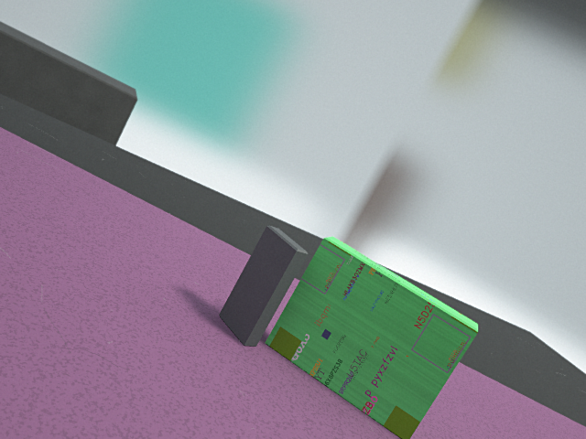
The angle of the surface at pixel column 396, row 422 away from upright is 0 deg.
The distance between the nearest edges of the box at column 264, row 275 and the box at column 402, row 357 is 0.9 cm.
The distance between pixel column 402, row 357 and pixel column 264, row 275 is 7.1 cm.
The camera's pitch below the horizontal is 10 deg.
